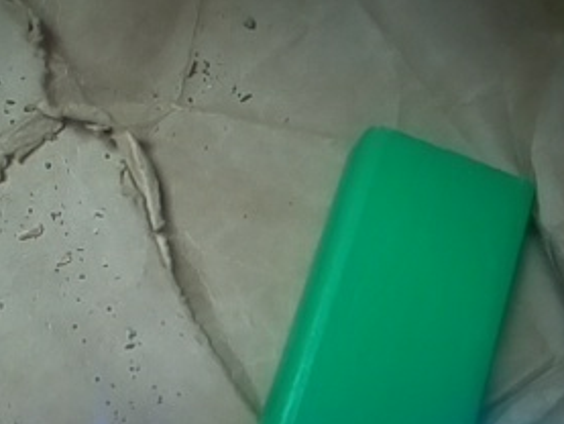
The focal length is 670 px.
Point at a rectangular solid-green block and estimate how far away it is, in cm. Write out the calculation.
Position in the image: (379, 384)
Edges: (297, 310), (488, 370)
Span in pixels = √((488 − 297)² + (370 − 310)²) = 200 px
True span ≈ 3.4 cm
Distance from the camera = focal length × true span ÷ span in pixels = 670 × 3.4 ÷ 200 = 11.4 cm
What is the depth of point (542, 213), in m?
0.128
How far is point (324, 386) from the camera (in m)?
0.112
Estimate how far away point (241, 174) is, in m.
0.131
